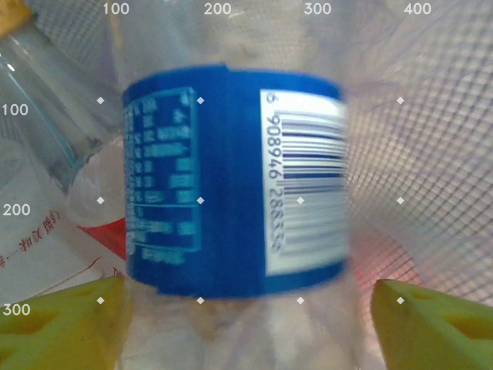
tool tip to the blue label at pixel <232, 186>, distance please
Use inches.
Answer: 1.6 inches.
